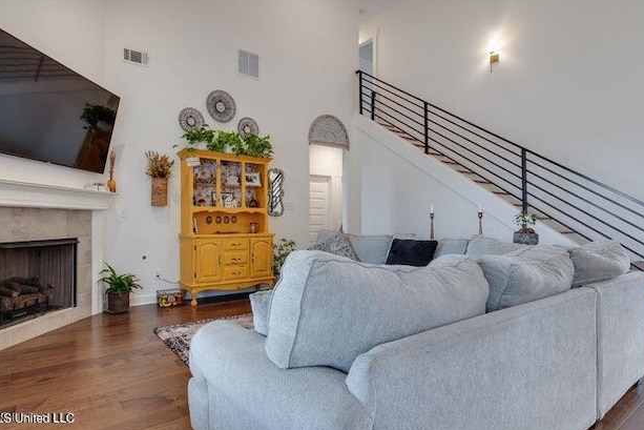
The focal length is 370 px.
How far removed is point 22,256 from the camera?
10.9 ft

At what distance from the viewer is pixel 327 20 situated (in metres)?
6.16

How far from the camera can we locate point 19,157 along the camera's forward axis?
2.96 m

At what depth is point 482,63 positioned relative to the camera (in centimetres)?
555

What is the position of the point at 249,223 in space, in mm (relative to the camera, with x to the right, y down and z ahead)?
(-1026, 119, 5179)

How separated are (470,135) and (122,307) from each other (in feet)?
17.3

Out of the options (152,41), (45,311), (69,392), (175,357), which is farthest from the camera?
(152,41)

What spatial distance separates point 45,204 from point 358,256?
3212mm

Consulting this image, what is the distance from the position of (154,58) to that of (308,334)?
462cm

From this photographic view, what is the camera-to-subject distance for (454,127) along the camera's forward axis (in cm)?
594

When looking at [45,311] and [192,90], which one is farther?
[192,90]

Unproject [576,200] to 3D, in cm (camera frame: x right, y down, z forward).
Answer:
(309, -18, 450)

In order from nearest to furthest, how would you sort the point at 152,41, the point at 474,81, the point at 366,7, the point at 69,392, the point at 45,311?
the point at 69,392 < the point at 45,311 < the point at 152,41 < the point at 474,81 < the point at 366,7

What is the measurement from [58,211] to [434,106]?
5097 mm

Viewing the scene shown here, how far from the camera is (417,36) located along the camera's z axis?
21.6 feet

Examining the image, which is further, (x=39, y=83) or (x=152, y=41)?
(x=152, y=41)

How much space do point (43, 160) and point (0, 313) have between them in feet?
4.29

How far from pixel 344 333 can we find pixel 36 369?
258 centimetres

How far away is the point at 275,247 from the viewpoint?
5.45m

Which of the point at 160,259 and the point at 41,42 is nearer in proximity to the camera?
the point at 41,42

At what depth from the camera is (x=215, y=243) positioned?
4453mm

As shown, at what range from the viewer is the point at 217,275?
4.46 meters

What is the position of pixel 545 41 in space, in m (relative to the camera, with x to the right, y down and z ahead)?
(2.89, -2.24, 4.77)
